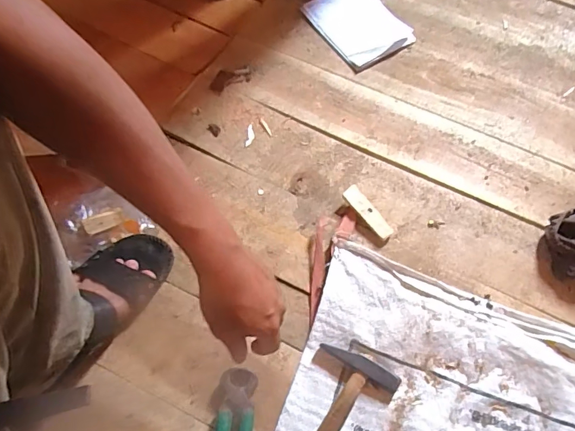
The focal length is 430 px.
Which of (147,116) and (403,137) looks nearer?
(147,116)

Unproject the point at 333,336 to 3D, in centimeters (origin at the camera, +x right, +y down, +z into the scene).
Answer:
(6.8, 17.3, 59.9)

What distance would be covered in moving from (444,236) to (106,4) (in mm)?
801

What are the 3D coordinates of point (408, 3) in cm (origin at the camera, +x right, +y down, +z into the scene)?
(25.5, -43.6, 90.3)

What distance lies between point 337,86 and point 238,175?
0.256 meters

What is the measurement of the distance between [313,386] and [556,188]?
20.39 inches

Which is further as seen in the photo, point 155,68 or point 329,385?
point 155,68

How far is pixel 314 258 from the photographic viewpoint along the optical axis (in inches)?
25.78

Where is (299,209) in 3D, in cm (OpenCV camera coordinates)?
(2.3, -0.7, 69.8)

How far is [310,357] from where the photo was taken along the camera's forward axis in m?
0.596

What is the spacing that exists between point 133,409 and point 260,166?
0.404 metres

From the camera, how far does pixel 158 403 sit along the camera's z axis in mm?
580

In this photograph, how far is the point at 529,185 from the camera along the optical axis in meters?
0.690

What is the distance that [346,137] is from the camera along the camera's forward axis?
2.500 ft

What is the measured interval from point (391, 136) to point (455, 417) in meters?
0.466

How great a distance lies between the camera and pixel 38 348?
48.7 centimetres

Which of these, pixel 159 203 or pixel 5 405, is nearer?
pixel 159 203

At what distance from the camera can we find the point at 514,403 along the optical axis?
1.774 feet

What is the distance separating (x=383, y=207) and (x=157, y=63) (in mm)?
515

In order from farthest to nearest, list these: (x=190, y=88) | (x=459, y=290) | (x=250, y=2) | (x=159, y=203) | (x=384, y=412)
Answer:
(x=250, y=2), (x=190, y=88), (x=459, y=290), (x=384, y=412), (x=159, y=203)

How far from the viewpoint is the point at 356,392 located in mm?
552

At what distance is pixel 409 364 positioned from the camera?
0.573 meters

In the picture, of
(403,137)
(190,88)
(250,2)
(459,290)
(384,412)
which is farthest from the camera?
(250,2)
